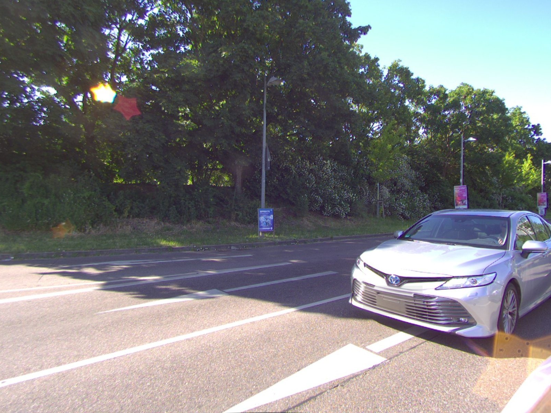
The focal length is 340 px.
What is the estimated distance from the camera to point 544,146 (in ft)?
157

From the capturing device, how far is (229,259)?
9116 millimetres

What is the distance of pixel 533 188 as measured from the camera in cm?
5169

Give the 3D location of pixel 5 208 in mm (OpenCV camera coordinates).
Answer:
(-8932, 59, 11169)

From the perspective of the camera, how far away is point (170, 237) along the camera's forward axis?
12133mm

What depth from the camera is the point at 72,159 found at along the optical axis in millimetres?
14479

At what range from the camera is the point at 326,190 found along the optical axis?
20.3 metres

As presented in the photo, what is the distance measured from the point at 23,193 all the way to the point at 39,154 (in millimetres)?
2905

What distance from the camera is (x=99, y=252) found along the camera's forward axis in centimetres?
983

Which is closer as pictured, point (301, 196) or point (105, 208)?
point (105, 208)

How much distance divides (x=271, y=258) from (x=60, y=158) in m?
10.9

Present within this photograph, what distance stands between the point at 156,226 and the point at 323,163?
43.6 ft

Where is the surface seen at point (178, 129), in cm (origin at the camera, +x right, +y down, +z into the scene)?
(-374, -286, 1312)

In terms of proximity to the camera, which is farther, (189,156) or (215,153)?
(215,153)

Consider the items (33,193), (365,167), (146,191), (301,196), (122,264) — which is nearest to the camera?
(122,264)

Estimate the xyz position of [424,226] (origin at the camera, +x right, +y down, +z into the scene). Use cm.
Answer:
(236, 31, 547)

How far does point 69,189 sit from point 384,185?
2053 cm

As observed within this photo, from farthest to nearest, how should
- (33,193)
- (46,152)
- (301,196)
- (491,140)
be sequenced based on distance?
(491,140) → (301,196) → (46,152) → (33,193)

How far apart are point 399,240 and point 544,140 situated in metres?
55.3

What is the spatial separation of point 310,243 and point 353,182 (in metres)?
10.9

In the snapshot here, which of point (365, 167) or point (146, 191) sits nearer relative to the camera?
point (146, 191)

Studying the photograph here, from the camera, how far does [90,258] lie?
920 centimetres

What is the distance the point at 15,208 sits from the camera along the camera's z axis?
37.6 ft
